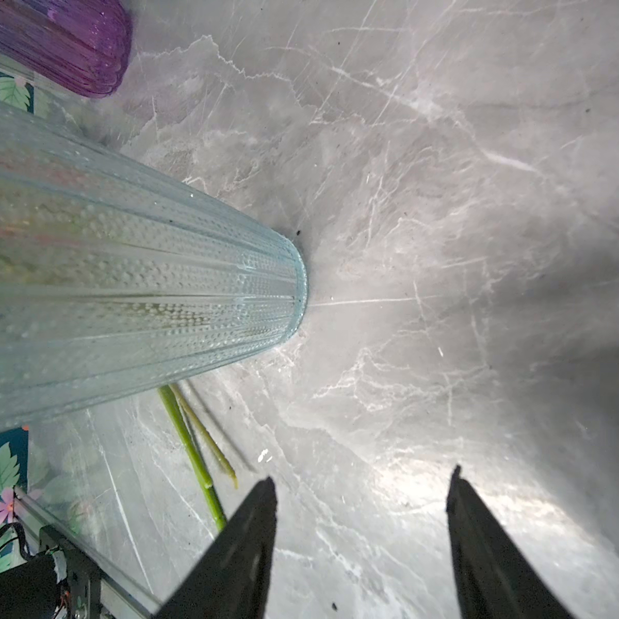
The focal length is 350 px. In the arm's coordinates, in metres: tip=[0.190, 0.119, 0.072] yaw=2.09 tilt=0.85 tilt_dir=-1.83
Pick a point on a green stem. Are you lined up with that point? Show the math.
Green stem: at (217, 512)
Where the gripper would land if lowered straight down: (451, 438)
Error right in the picture ≈ -0.170 m
Error up in the picture ≈ -0.074 m
Picture right, in the arm's axes = (cos(yaw), sin(yaw)) = (cos(2.09), sin(2.09)) = (-0.496, 0.868)
Picture up, in the arm's axes = (-sin(yaw), cos(yaw)) = (-0.868, -0.496)
Move = error right × picture right + error up × picture up = -0.170 × (-0.496, 0.868) + (-0.074) × (-0.868, -0.496) = (0.149, -0.111) m
Target = tip + move = (0.190, 0.119) + (0.149, -0.111) = (0.339, 0.008) m
Distance to move = √(0.149² + (-0.111)²) = 0.186 m
Lined up (within 0.02 m)? 0.186 ≥ 0.02, so no
